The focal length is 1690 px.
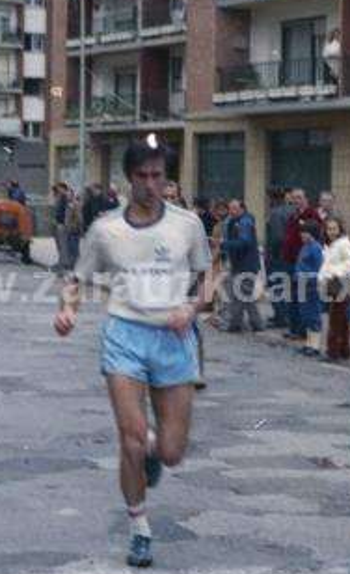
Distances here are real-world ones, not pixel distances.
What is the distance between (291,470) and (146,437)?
2.90m

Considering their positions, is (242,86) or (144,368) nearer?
(144,368)

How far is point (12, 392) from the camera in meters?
14.4

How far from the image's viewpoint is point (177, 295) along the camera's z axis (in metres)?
7.63

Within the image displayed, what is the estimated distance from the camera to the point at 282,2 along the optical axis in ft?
145

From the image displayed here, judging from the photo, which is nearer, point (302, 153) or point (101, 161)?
point (302, 153)

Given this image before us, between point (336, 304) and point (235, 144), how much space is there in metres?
28.8

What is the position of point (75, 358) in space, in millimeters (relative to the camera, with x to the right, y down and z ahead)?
(-1030, 742, 17569)

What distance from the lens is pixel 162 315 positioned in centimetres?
758

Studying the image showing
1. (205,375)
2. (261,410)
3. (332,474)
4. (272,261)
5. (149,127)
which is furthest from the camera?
(149,127)

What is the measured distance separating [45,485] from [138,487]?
2072 millimetres

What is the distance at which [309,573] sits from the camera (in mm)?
7470

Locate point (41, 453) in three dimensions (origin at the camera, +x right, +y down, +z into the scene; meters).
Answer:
(-0.85, 1.07, 10.87)

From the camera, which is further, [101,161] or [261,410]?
[101,161]

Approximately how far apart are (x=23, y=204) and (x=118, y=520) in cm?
3300

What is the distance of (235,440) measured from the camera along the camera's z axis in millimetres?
11668

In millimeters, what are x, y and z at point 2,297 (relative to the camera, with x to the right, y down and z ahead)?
(-2819, 167, 27834)

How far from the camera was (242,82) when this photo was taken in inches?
1788

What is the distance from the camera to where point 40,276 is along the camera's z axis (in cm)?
3443

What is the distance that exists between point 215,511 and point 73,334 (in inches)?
460

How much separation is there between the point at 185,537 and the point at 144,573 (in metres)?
0.82

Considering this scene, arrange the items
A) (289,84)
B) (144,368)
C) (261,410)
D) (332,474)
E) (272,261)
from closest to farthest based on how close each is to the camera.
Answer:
(144,368) → (332,474) → (261,410) → (272,261) → (289,84)

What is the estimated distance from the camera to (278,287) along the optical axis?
71.2 ft
